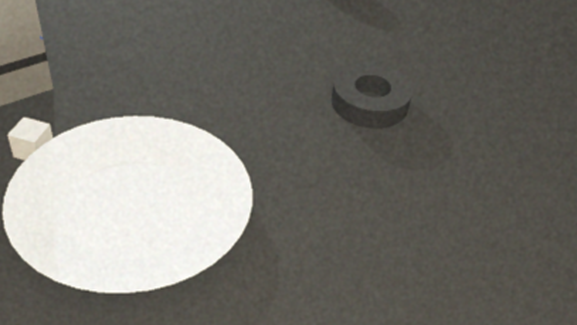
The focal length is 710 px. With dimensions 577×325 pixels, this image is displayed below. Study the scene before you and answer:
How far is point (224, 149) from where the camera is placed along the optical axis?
1.798 feet

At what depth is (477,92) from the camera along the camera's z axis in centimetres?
65.5

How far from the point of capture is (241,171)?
1.744ft

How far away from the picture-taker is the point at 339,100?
609 mm
